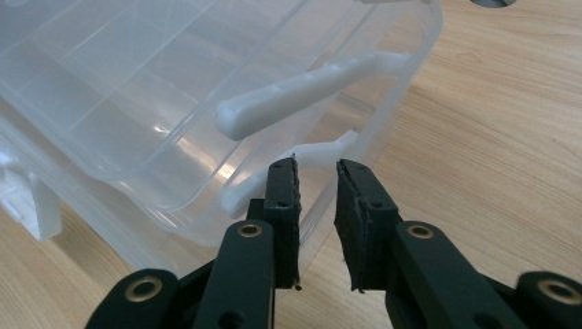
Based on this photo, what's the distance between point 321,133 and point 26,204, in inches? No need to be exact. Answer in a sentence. Taking depth into account, point 321,133 and point 26,204 are 8in apart.
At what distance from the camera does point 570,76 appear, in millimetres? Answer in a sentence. Seen from the camera, point 570,76 lies at a depth of 244mm.
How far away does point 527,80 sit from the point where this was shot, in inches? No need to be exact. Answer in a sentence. The range from the camera to point 527,80 is 10in.
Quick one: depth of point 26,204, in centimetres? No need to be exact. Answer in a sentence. The z-distance from the camera to point 26,204 is 17cm.
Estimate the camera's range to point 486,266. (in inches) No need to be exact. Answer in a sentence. From where the picture was taken, point 486,266 is about 7in away.
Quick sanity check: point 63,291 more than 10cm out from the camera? yes
